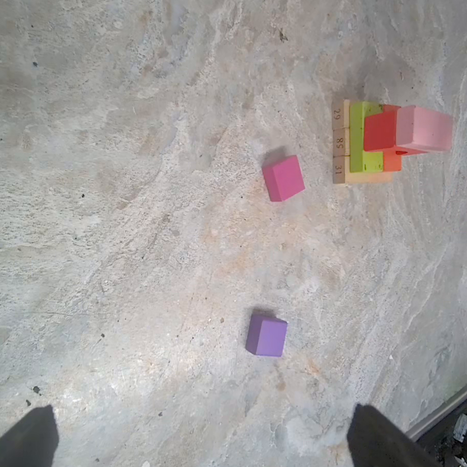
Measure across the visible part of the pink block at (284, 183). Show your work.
True span ≈ 3.0 cm
Edge pixels: (278, 162), (289, 197)
Apparent span = sqrt((289 - 278)^2 + (197 - 162)^2) = 37 px
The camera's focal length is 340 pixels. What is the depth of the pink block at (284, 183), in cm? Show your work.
Distance = focal length * true span / apparent span = 340 * 3.0 / 37 = 27.6 cm
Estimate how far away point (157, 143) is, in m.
0.25
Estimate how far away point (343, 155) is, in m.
0.33
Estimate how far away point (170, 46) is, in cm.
25.5
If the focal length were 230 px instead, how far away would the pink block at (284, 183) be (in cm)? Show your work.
Distance = focal length * true span / apparent span = 230 * 3.0 / 37 = 18.6 cm
